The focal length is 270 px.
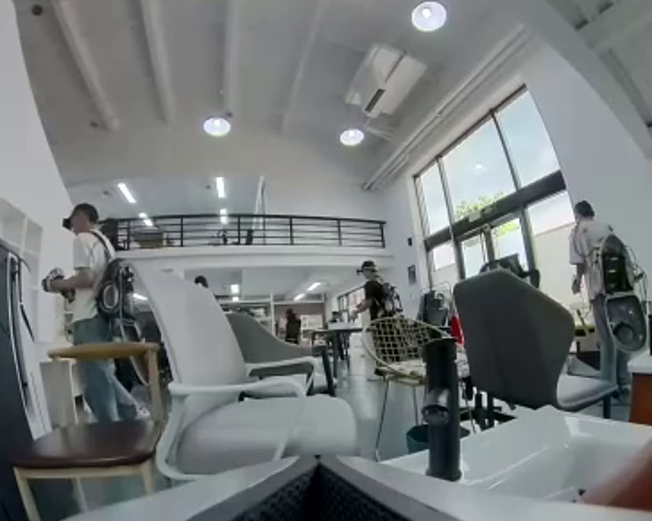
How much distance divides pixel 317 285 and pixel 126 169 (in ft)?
16.449

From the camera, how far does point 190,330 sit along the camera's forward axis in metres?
0.656

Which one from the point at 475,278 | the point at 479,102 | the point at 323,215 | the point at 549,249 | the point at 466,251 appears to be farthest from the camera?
the point at 323,215

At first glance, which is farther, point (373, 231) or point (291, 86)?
point (373, 231)

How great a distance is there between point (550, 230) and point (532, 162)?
1.127m

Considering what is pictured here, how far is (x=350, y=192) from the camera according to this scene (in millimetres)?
6703

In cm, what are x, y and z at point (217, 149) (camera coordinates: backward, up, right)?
(-568.8, 248.1, -228.6)

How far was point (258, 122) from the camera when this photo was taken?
19.405 ft

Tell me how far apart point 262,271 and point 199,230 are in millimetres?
1586

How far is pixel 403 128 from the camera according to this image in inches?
217.34

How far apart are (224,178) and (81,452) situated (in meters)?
5.986

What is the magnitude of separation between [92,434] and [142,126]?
6.579 metres

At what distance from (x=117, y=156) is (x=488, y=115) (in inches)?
283.15

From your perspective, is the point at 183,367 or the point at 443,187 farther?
the point at 443,187

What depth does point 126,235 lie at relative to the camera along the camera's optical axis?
15.566 feet

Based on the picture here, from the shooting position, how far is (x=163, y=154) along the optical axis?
527.4cm

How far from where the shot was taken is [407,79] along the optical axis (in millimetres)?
4546

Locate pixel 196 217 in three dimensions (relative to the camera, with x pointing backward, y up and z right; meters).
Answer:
(-5.440, 0.976, -2.671)

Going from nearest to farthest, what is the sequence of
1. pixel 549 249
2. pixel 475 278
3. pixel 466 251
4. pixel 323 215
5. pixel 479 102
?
1. pixel 475 278
2. pixel 549 249
3. pixel 479 102
4. pixel 466 251
5. pixel 323 215

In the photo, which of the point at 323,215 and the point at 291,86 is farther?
the point at 323,215

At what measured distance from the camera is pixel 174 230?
5.272m

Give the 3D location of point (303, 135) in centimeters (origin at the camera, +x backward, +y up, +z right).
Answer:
(-639.5, 297.6, -50.1)

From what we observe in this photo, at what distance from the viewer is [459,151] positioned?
17.451 ft
